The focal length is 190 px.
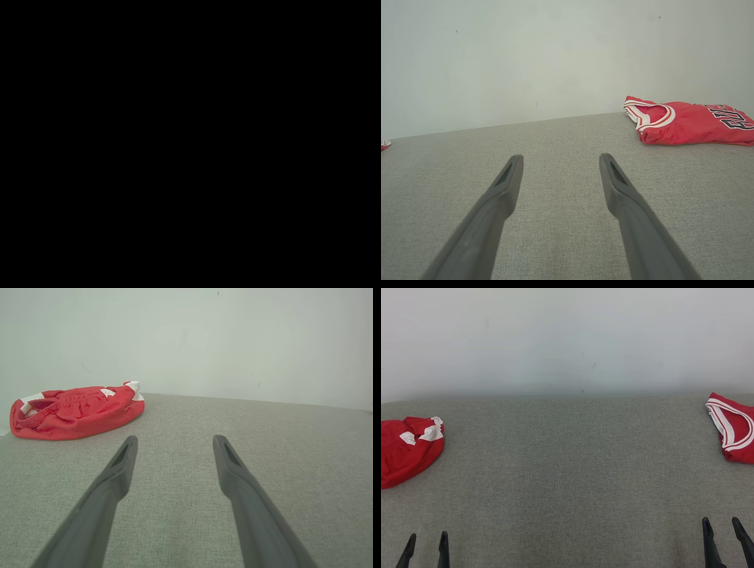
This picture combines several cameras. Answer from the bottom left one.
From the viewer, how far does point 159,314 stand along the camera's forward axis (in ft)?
1.82

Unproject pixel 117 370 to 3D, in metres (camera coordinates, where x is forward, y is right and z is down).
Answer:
(0.621, -0.229, -0.192)

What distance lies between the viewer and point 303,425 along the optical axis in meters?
0.39

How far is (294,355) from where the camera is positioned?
622 mm

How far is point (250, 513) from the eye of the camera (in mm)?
69

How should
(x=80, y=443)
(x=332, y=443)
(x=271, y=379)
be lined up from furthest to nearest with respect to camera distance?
(x=271, y=379) → (x=332, y=443) → (x=80, y=443)

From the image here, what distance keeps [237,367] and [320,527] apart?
1.728 ft

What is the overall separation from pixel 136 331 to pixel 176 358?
0.477ft

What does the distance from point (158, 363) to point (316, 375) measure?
529 millimetres

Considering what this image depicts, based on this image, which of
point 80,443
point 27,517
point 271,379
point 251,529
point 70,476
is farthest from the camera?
point 271,379

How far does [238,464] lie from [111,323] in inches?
24.71

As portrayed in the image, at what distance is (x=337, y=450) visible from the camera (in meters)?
0.32

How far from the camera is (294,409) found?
1.535 feet

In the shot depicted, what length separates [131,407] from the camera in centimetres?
33.1

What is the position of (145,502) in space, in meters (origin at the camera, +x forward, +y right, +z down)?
(0.210, -0.046, 0.085)

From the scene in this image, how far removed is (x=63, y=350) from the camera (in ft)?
1.92

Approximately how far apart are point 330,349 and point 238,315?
322mm

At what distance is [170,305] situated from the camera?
54.6 cm

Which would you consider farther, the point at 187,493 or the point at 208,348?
the point at 208,348

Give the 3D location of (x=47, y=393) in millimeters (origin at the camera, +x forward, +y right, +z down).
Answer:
(382, -296, -75)

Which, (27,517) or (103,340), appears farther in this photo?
(103,340)

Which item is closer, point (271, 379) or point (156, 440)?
point (156, 440)

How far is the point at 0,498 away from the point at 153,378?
519 mm
